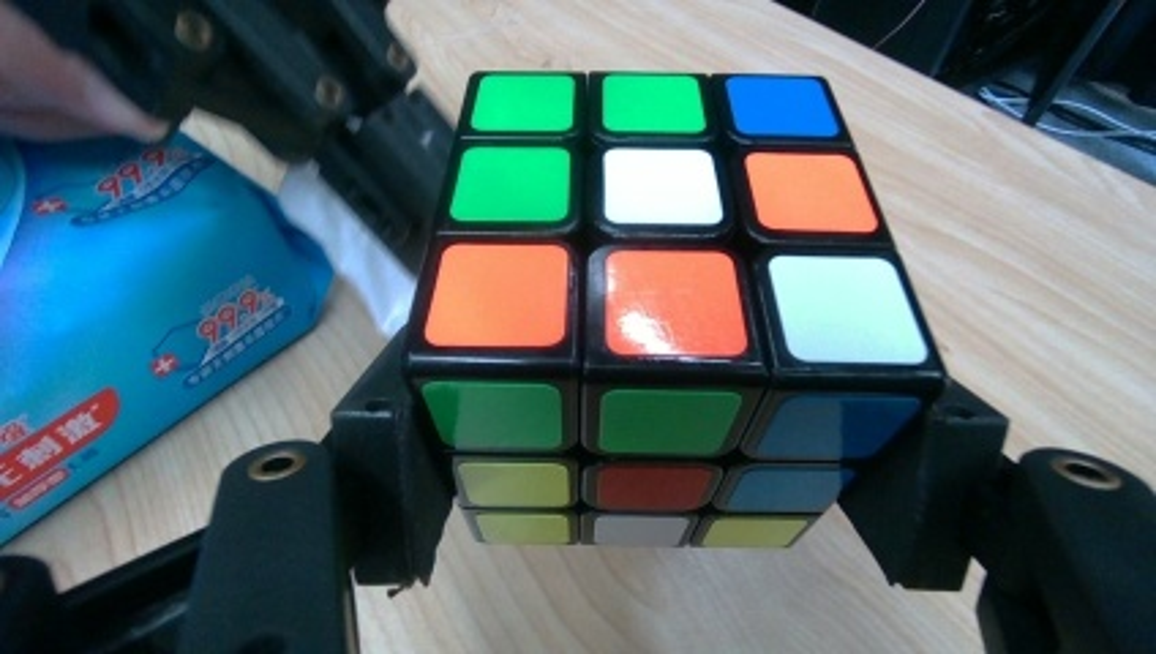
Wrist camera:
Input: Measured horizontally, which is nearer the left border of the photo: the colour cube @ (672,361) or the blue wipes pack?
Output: the blue wipes pack
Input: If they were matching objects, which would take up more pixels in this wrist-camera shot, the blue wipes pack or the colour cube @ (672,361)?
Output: the colour cube
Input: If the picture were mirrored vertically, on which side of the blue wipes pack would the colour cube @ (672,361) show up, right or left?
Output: right
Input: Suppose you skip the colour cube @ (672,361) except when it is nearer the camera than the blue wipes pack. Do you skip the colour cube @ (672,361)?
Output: no
